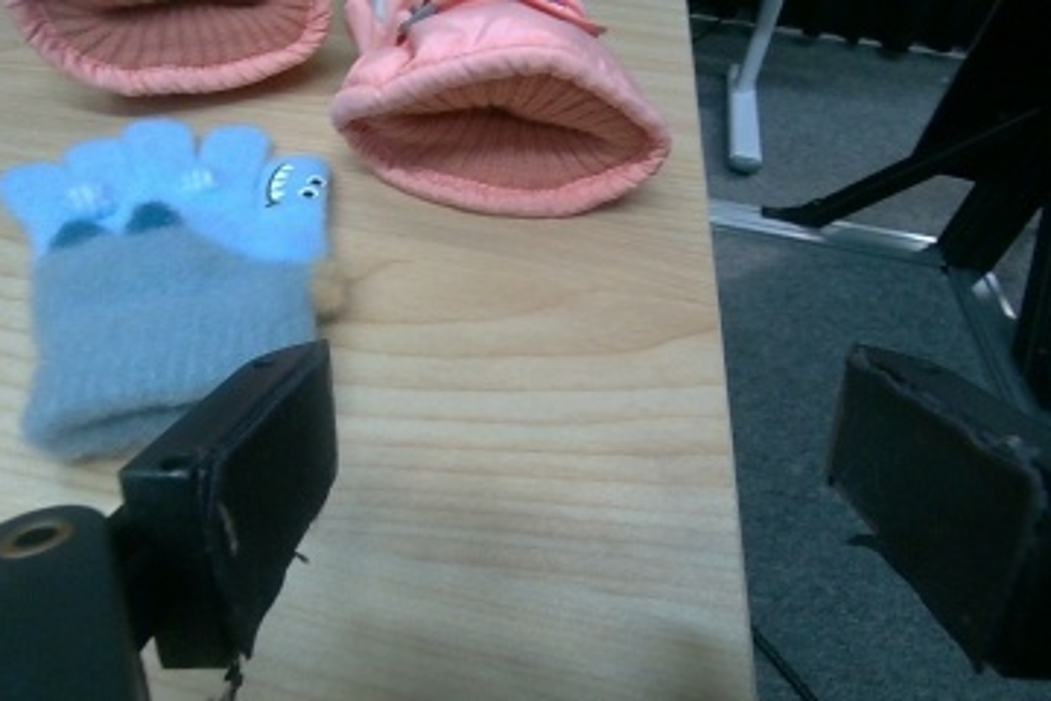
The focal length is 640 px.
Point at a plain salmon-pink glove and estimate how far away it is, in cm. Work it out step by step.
Pixel: (491, 109)
Edges: (334, 108), (652, 108)
Span in the image = 652 − 334 = 318 px
True span ≈ 9.3 cm
Depth = focal length × true span / span in the image = 640 × 9.3 / 318 = 18.7 cm
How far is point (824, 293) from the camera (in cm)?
114.1
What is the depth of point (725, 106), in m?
1.592
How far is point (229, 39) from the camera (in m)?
0.226
